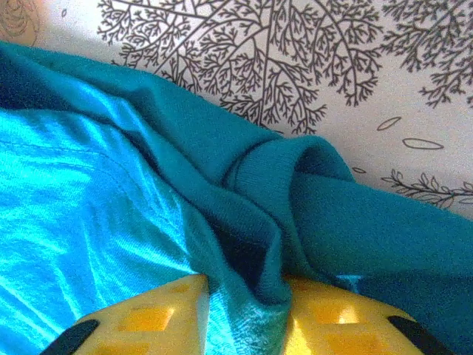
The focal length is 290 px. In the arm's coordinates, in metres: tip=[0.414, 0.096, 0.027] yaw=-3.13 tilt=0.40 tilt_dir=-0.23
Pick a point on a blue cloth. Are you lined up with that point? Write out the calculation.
Blue cloth: at (137, 188)
Spot straight below the gripper: (242, 287)
Error right in the picture: about -0.039 m
Error up in the picture: about 0.028 m
Picture right, in the arm's axes = (cos(yaw), sin(yaw)) = (cos(-3.13), sin(-3.13)) = (-1.000, -0.012)
Picture up, in the arm's axes = (-sin(yaw), cos(yaw)) = (0.012, -1.000)
Move = error right * picture right + error up * picture up = -0.039 * (-1.000, -0.012) + 0.028 * (0.012, -1.000) = (0.039, -0.028) m
Goal = tip + move = (0.414, 0.096) + (0.039, -0.028) = (0.453, 0.068) m
Length of the move = sqrt(0.039^2 + (-0.028)^2) = 0.048 m
Lined up (within 0.02 m)? 0.048 >= 0.02, so no
